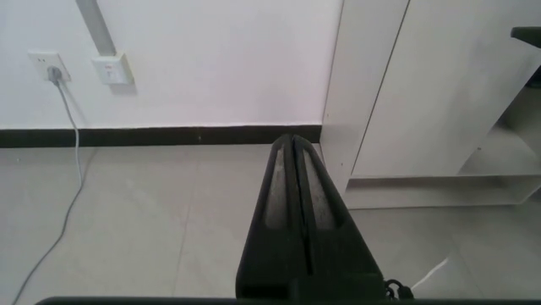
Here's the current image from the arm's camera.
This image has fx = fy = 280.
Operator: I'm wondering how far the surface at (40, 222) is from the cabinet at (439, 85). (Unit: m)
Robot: 0.828 m
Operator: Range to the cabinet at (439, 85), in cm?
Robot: 40.3 cm
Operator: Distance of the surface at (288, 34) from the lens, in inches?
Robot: 22.9 in
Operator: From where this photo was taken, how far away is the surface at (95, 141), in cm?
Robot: 74.1 cm
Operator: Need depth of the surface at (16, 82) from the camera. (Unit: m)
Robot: 0.629 m
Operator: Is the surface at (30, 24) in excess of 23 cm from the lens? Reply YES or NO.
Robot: YES
